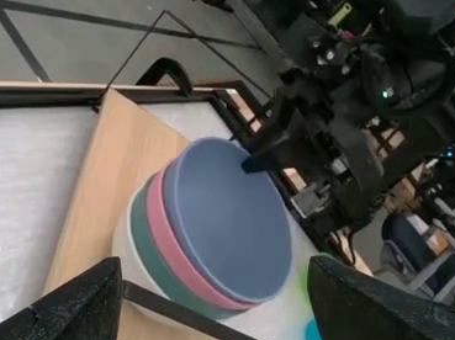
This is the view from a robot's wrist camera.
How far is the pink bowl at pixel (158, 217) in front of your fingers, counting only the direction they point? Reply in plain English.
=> In the pointing direction, the distance still to close between the jaws and the pink bowl at pixel (158, 217) is 19.4 centimeters.
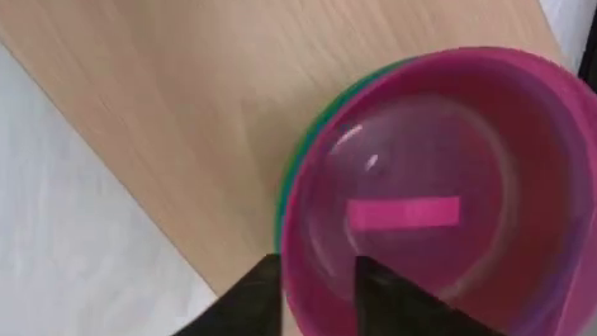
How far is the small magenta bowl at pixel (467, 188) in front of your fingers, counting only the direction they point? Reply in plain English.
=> In the pointing direction, the distance still to close between the jaws and the small magenta bowl at pixel (467, 188) is 4.8 centimeters.
